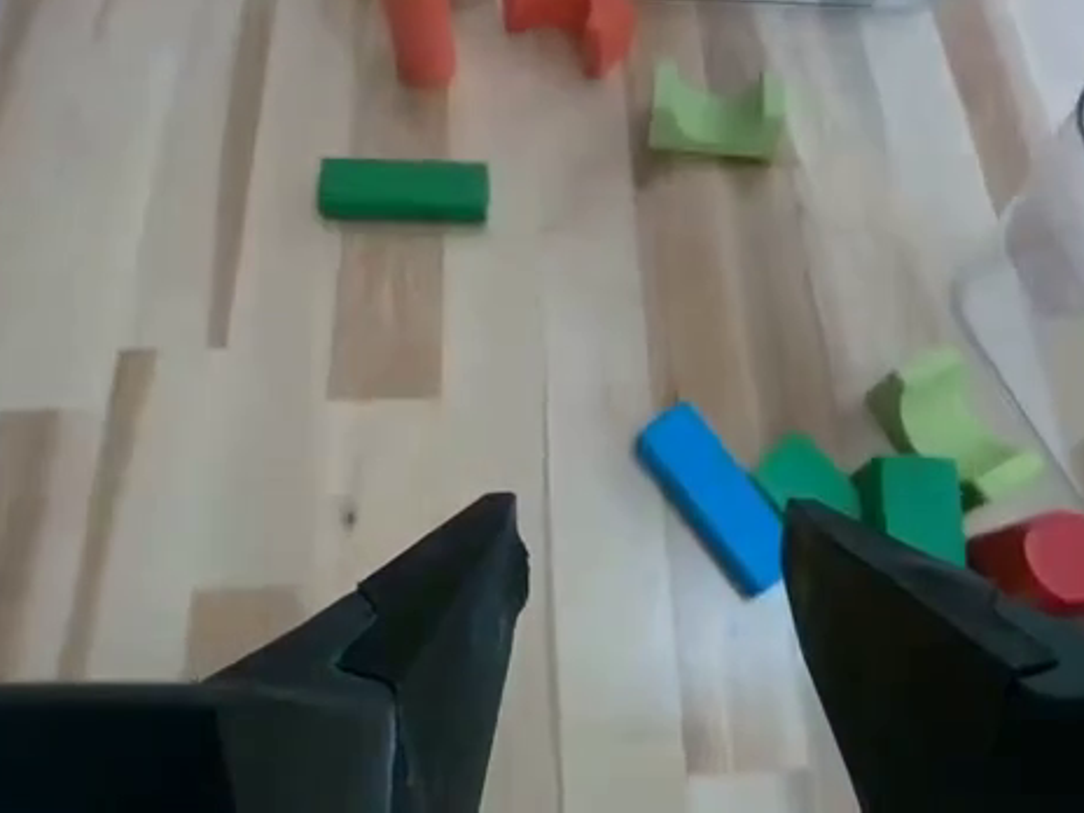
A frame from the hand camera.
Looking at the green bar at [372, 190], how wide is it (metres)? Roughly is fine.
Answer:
That'd be about 0.03 m.
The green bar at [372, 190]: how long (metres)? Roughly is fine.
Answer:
It measures roughly 0.07 m.
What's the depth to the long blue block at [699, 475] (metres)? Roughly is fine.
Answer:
The depth is 0.29 m.
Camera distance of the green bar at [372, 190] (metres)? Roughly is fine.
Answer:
0.33 m, roughly.
